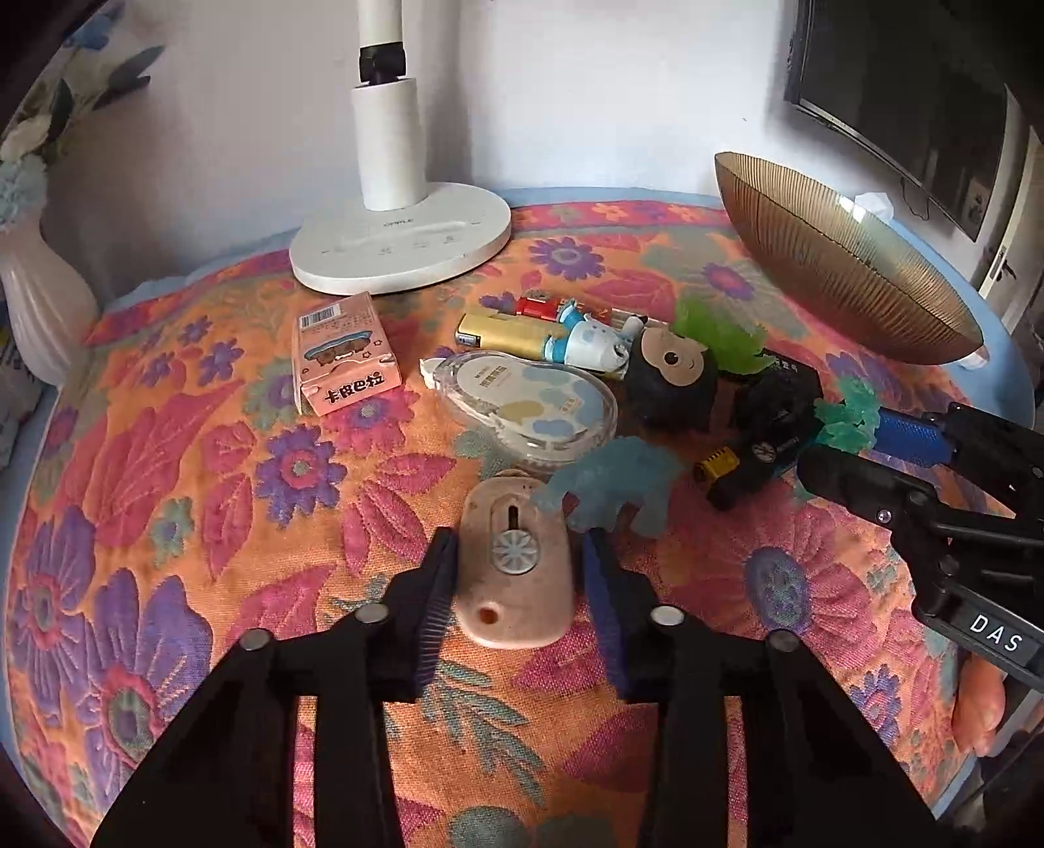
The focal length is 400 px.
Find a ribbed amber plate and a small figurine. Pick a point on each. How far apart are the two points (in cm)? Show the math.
Ribbed amber plate: pixel (835, 248), depth ≈ 14.5 cm
Small figurine: pixel (636, 472), depth ≈ 12.4 cm
Difference in the image plane ≈ 17.1 cm
Depth difference = 14.5 - 12.4 = 2.1 cm
Total distance = √(difference in the image plane² + depth difference²) = √(17.1² + 2.1²) = 17.2 cm
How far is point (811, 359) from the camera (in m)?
0.192
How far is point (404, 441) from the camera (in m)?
0.150
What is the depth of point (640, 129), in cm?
31.3
